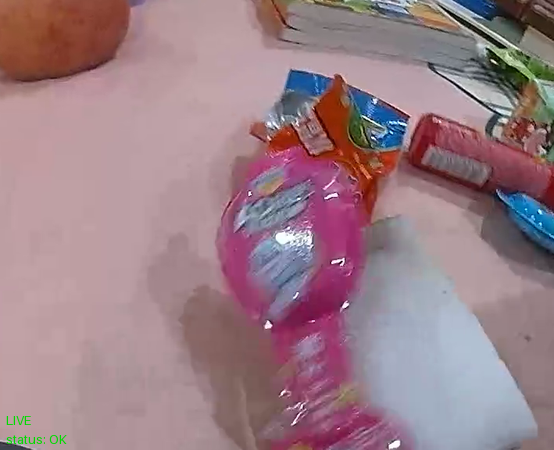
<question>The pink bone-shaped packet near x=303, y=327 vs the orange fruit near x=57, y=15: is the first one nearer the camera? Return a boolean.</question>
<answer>True</answer>
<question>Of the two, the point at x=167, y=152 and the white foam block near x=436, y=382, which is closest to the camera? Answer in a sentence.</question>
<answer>Comparing how far the point at x=167, y=152 and the white foam block near x=436, y=382 are from the camera, the nearer is the white foam block near x=436, y=382.</answer>
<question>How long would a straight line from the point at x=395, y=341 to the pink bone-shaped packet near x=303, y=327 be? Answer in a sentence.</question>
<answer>The distance separating the point at x=395, y=341 and the pink bone-shaped packet near x=303, y=327 is roughly 0.025 m.</answer>
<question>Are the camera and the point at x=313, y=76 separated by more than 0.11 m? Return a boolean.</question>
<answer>True</answer>
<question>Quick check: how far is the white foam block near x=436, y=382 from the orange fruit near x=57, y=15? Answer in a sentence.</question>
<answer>The real-world distance between the white foam block near x=436, y=382 and the orange fruit near x=57, y=15 is approximately 0.265 m.</answer>
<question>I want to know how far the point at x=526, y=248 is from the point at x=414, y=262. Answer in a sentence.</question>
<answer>A straight line from the point at x=526, y=248 to the point at x=414, y=262 would be 0.107 m long.</answer>
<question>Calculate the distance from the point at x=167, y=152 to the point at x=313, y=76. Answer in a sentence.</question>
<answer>The 3D distance between the point at x=167, y=152 and the point at x=313, y=76 comes to 0.079 m.</answer>
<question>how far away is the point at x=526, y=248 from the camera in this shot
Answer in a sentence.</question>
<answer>The distance between the lens and the point at x=526, y=248 is 0.212 m.</answer>
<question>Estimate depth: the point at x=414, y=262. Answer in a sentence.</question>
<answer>Measured from the camera, the point at x=414, y=262 is 0.139 m away.</answer>
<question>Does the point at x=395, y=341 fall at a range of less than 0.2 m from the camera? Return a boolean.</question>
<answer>True</answer>
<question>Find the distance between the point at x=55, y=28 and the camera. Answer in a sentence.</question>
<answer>From where the picture was taken, the point at x=55, y=28 is about 0.239 m away.</answer>
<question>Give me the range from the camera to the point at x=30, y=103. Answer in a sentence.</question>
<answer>Looking through the camera, the point at x=30, y=103 is about 0.236 m away.</answer>
